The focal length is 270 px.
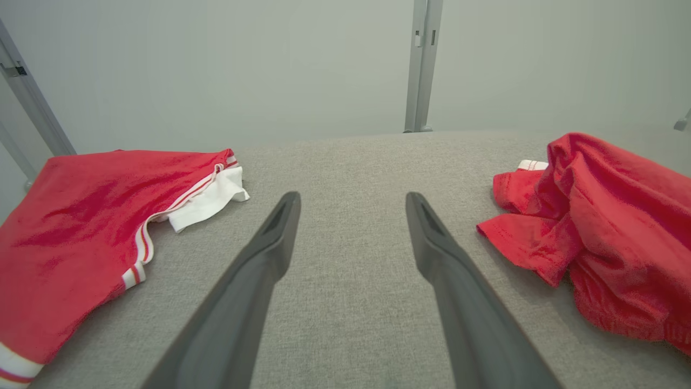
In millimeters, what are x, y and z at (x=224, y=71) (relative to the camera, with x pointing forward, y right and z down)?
(573, -265, -253)

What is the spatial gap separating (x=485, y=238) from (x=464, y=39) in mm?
518

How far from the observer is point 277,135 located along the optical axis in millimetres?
654

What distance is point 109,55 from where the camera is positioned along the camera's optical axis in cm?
56.0

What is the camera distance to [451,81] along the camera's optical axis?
0.614 meters

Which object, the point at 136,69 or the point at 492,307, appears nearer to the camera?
the point at 492,307

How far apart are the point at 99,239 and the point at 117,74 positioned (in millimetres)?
551

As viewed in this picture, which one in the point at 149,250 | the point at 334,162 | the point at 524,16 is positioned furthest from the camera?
the point at 524,16

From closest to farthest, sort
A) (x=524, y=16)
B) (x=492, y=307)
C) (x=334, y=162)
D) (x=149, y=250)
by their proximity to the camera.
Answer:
(x=492, y=307) → (x=149, y=250) → (x=334, y=162) → (x=524, y=16)

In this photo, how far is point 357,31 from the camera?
0.536 metres

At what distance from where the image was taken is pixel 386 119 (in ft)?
2.105

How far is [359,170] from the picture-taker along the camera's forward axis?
326 millimetres

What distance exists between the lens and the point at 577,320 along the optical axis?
0.173m

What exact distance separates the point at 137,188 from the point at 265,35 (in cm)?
42.2

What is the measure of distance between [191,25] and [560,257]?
0.692m

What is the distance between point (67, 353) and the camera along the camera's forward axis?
165mm

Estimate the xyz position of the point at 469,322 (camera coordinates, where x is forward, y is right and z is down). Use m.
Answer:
(0.063, 0.030, 0.033)

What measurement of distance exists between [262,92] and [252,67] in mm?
53

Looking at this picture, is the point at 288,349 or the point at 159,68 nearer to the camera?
the point at 288,349

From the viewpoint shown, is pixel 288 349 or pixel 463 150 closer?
pixel 288 349

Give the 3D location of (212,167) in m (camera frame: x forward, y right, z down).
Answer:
(0.298, -0.150, -0.021)

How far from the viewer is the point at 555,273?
173 millimetres

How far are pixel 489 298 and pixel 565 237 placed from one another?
15.8 cm
